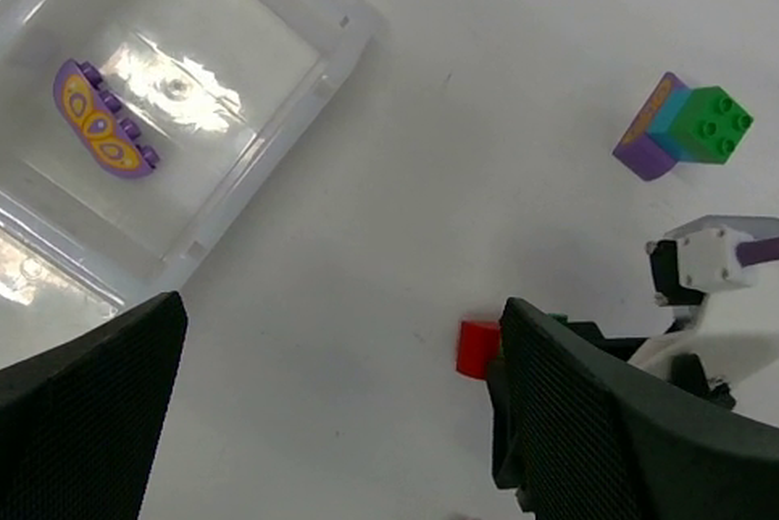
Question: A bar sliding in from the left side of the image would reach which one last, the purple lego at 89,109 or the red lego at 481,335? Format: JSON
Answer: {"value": "the red lego"}

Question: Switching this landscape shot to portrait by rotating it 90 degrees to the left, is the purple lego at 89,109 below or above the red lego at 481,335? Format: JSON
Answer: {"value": "below"}

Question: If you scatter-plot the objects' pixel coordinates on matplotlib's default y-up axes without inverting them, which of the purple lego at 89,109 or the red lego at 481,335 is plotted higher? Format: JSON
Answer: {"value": "the red lego"}

